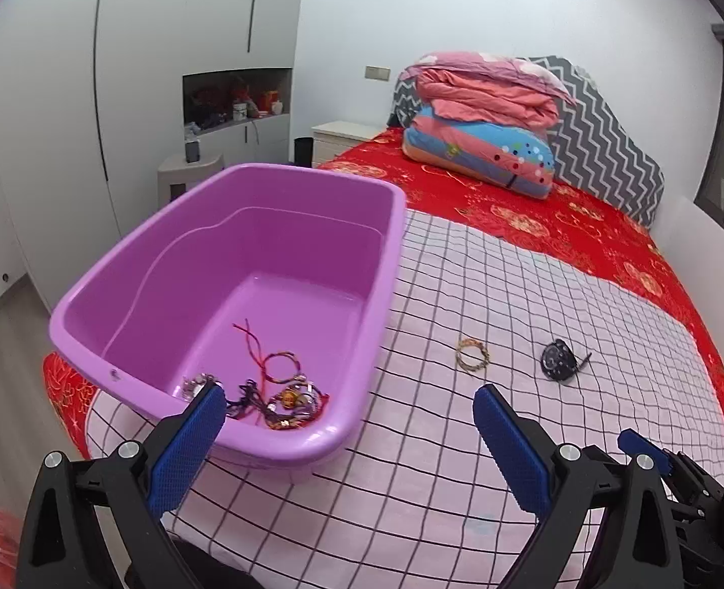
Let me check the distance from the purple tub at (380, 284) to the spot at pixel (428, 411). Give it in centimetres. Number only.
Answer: 20.7
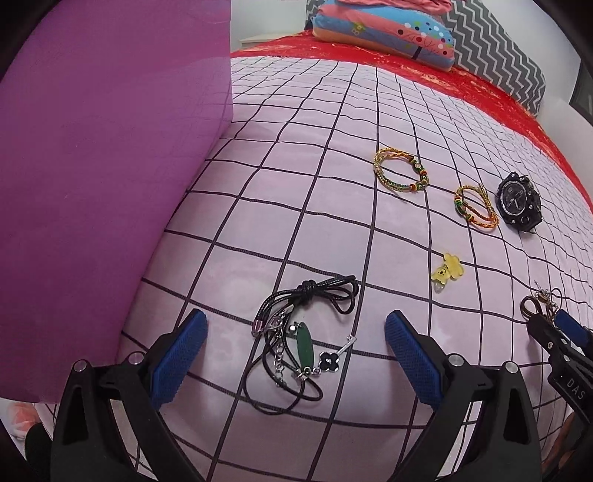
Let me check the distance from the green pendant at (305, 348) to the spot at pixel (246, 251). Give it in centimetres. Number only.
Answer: 6.6
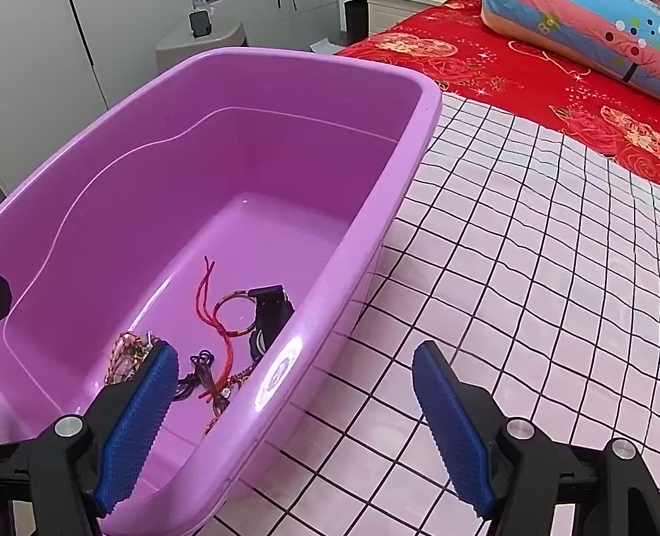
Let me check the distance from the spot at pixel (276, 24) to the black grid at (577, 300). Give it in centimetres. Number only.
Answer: 194.8
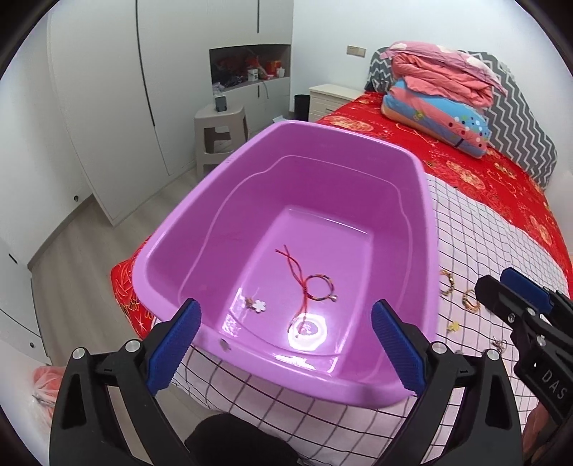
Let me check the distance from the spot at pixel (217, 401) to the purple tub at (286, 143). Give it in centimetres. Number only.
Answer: 43.8
